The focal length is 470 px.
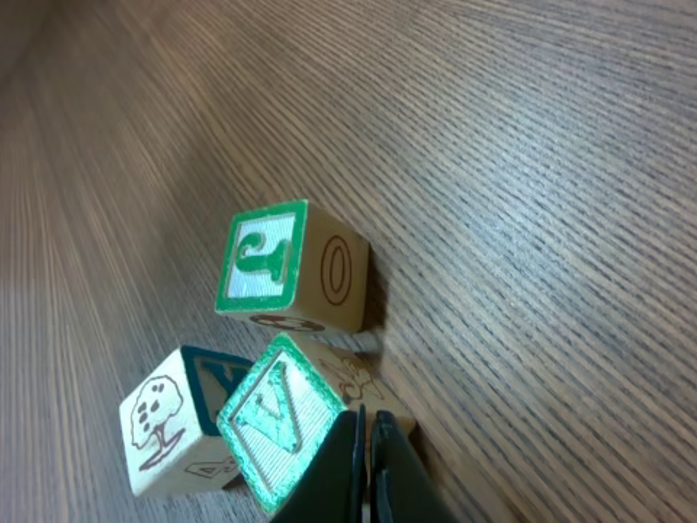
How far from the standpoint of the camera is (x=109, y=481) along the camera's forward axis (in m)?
0.18

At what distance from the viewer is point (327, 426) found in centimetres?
9.8

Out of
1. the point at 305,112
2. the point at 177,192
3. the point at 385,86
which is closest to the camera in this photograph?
the point at 385,86

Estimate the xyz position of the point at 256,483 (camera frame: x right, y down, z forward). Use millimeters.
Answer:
(-20, 49, 104)

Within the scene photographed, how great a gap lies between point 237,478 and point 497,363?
89 millimetres

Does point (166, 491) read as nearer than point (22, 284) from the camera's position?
Yes

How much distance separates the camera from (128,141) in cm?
27.1

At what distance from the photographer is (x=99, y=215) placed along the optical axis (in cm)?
26.2

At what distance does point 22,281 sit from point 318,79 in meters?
0.24

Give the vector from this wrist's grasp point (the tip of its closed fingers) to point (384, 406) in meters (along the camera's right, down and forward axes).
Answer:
(0.005, 0.000, 0.017)

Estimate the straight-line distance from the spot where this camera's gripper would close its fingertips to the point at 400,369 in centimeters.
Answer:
3.2

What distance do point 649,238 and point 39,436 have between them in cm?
26.1

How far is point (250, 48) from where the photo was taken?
8.83 inches

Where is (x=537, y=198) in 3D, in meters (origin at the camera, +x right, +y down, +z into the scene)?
(0.048, -0.016, 0.117)

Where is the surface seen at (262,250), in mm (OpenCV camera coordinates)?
(-23, -3, 127)

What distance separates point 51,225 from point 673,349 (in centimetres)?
32.6

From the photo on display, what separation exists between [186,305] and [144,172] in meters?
0.10

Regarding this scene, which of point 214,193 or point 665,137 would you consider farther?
point 214,193

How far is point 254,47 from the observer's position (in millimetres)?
223

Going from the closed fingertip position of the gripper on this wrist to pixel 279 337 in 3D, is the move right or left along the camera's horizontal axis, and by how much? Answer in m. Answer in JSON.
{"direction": "left", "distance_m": 0.020}

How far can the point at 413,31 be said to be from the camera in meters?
0.16

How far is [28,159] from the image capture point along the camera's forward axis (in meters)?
0.37

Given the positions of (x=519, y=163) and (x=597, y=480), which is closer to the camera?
(x=597, y=480)

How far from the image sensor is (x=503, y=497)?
0.10 meters

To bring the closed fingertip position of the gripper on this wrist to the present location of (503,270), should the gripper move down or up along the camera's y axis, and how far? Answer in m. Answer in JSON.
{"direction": "up", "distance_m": 0.032}

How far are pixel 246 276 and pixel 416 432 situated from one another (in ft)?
0.20

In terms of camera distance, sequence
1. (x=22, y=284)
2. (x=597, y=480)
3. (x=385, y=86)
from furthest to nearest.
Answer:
(x=22, y=284) → (x=385, y=86) → (x=597, y=480)
